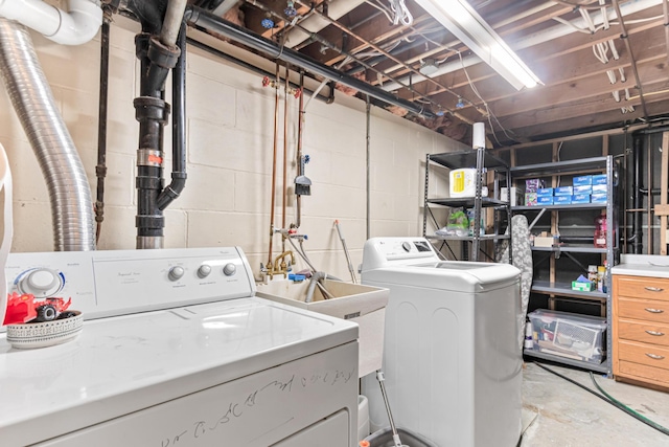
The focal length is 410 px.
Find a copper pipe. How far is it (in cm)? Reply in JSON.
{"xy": [273, 168], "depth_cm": 220.2}
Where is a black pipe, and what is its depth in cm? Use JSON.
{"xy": [292, 57], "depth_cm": 209.1}
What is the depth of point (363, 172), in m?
2.76
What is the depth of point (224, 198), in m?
2.04
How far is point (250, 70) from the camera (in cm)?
213.6
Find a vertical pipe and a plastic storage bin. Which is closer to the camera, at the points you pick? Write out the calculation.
Vertical pipe: at (101, 132), depth ~ 165.5 cm
Plastic storage bin: at (569, 335), depth ~ 326.2 cm
Compare the depths: 165.5 < 326.2
Answer: vertical pipe
